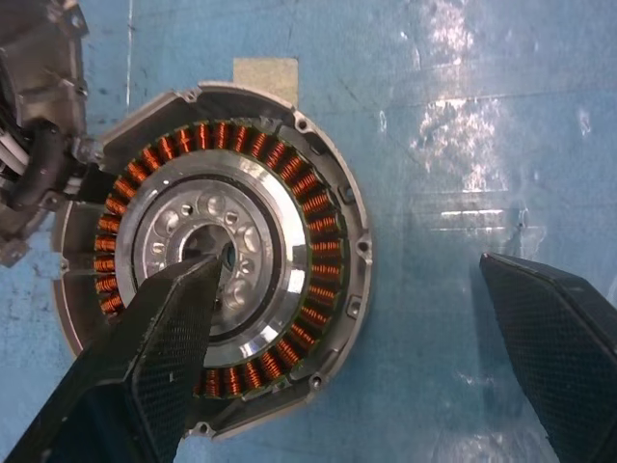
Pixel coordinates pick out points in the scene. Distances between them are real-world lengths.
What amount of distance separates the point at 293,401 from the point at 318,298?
27 mm

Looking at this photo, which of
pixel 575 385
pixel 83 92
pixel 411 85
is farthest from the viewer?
pixel 411 85

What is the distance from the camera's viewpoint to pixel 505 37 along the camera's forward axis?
11.5 cm

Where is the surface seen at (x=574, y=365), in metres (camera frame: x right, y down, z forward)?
(0.046, 0.023, 0.065)

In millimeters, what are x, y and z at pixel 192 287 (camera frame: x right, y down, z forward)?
(-26, 11, 82)

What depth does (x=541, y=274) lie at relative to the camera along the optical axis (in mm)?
77

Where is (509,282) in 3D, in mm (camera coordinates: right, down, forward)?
(46, 11, 88)

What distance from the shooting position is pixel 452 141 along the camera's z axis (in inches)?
4.64

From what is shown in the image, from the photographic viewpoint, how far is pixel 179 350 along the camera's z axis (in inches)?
2.87

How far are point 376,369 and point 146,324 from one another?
3.09 inches

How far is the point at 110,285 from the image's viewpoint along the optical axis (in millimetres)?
115

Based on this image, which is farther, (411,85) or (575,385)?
(411,85)

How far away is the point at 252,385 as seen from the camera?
0.341ft

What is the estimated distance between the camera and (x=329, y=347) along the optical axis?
101mm

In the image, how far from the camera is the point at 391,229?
0.122 metres

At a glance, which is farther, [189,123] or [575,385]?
[189,123]

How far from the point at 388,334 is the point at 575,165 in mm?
75

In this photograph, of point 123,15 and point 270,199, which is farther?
point 123,15

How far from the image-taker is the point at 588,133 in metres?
0.110

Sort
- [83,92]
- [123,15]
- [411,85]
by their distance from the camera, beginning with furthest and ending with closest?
[123,15] → [411,85] → [83,92]

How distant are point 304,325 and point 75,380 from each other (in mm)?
56

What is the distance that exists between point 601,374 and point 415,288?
0.061 m

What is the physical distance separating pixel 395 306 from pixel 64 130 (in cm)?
10.6
